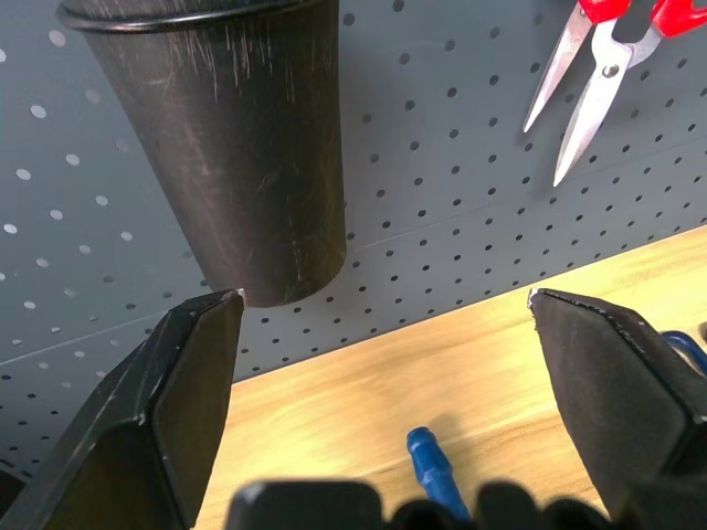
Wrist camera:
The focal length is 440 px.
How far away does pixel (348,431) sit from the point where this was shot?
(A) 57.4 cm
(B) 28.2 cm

B

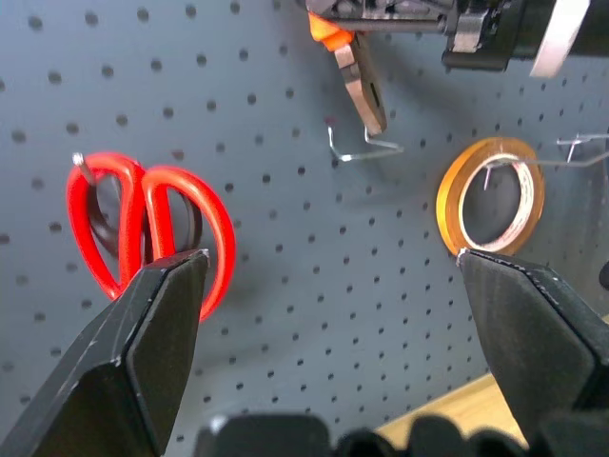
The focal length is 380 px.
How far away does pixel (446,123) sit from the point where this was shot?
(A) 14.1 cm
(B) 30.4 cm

B

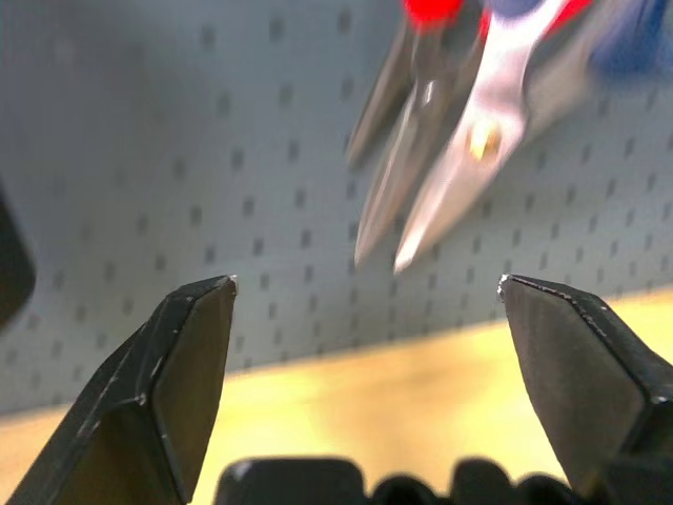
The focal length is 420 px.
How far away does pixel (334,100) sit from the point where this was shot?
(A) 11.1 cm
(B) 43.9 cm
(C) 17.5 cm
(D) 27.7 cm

C

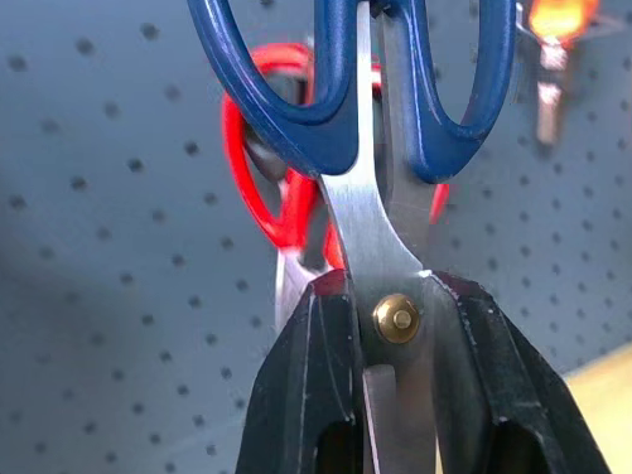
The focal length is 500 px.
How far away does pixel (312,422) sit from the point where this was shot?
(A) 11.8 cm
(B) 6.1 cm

B

